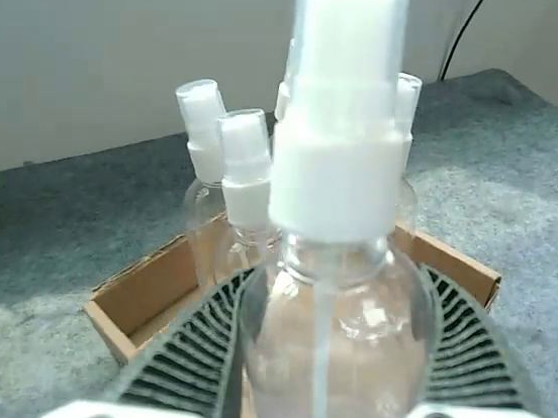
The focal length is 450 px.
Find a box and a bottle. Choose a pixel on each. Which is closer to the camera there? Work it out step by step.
Box: pixel (137, 301), depth ~ 25.4 cm
Bottle: pixel (200, 102), depth ~ 18.7 cm
Comparison: 18.7 < 25.4
Closer to the camera: bottle
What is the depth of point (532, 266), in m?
0.30
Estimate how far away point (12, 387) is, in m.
0.23
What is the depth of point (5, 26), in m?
0.33
